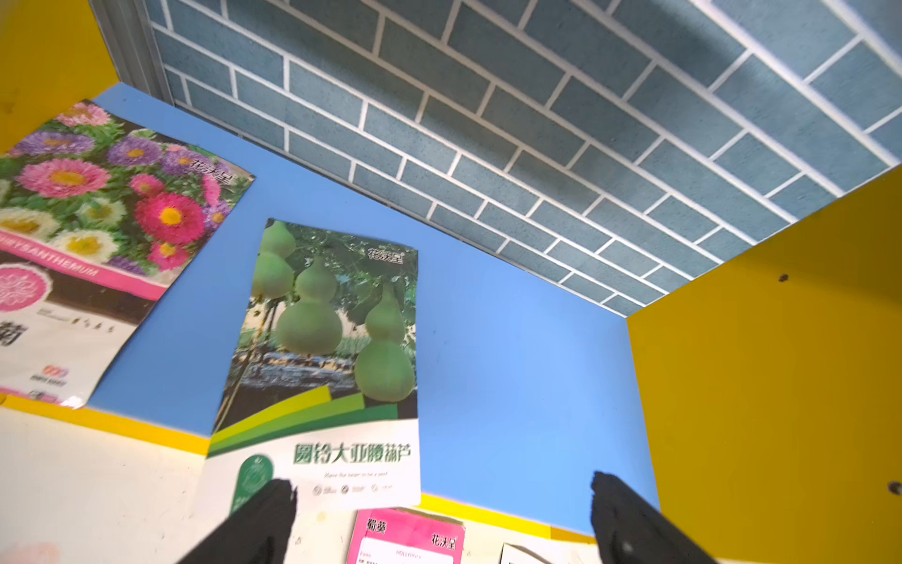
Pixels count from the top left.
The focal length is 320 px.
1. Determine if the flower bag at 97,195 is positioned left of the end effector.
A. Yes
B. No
A.
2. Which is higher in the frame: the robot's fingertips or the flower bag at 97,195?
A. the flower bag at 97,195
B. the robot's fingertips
A.
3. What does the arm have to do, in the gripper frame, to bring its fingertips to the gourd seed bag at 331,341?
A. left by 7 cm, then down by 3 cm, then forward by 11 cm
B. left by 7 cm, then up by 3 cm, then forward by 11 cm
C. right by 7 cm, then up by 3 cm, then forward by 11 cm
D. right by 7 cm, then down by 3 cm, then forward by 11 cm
A.
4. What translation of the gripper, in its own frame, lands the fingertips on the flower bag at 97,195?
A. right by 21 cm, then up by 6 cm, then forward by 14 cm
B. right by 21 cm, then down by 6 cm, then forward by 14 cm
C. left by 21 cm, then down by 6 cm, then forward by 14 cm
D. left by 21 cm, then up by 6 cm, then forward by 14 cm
D.
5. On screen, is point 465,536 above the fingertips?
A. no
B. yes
A.
